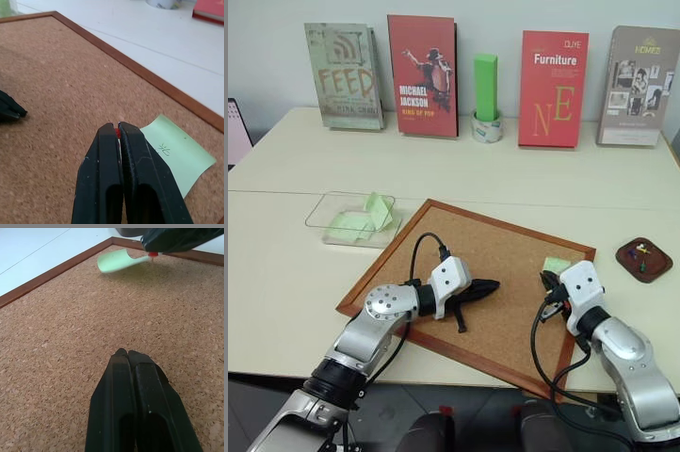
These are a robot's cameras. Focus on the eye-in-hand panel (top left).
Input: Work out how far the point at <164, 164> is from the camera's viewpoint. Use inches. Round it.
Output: Approx. 3 inches.
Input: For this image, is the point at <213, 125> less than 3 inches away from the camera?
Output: No.
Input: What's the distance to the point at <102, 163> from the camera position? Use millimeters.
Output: Approx. 65 millimeters.
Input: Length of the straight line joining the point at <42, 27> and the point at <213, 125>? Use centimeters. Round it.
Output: Approx. 27 centimeters.
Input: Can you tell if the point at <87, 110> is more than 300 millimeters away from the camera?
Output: No.
